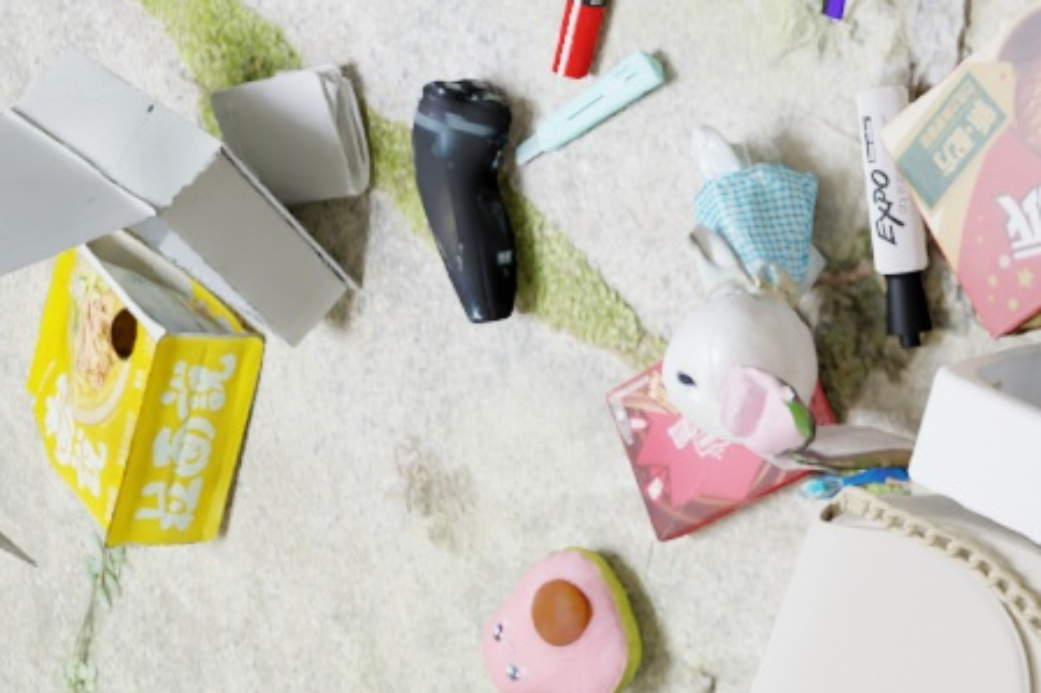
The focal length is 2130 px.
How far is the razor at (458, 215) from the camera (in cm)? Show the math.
Edges: (463, 79), (472, 323)
Real size parallel to the image plane ~ 13.8 cm
Size in the image = sqrt((472 - 463)**2 + (323 - 79)**2) = 244 px
Depth = focal length * real size / size in the image = 2130 * 13.8 / 244 = 120.5 cm
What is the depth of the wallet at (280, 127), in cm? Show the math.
Edges: (218, 133), (366, 133)
Real size parallel to the image plane ~ 9.2 cm
Size in the image = 366 - 218 = 148 px
Depth = focal length * real size / size in the image = 2130 * 9.2 / 148 = 132.4 cm
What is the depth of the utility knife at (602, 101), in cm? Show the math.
Edges: (515, 153), (663, 59)
Real size parallel to the image plane ~ 9.6 cm
Size in the image = sqrt((663 - 515)**2 + (153 - 59)**2) = 175 px
Depth = focal length * real size / size in the image = 2130 * 9.6 / 175 = 116.8 cm
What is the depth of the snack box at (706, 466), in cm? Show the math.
Edges: (657, 363), (732, 513)
Real size parallel to the image plane ~ 8.8 cm
Size in the image = sqrt((732 - 657)**2 + (513 - 363)**2) = 168 px
Depth = focal length * real size / size in the image = 2130 * 8.8 / 168 = 111.6 cm
